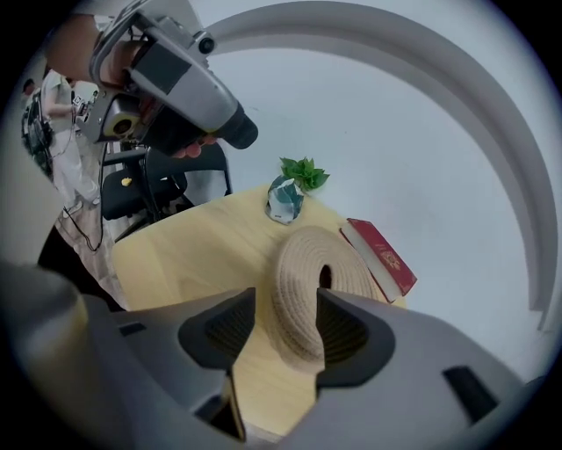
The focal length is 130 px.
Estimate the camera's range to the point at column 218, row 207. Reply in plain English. Maybe 309 millimeters.
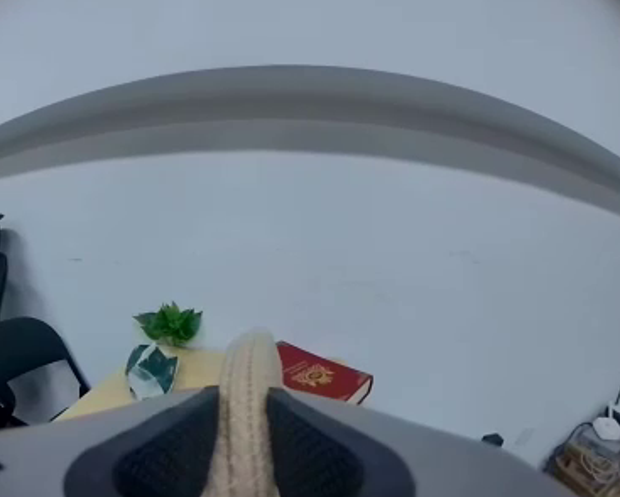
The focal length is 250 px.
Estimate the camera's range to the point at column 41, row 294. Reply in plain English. Maybe 639 millimeters.
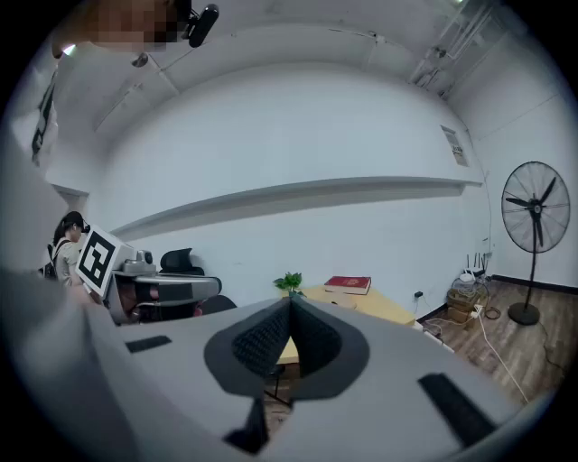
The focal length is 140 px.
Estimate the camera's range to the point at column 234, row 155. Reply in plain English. Maybe 890 millimeters.
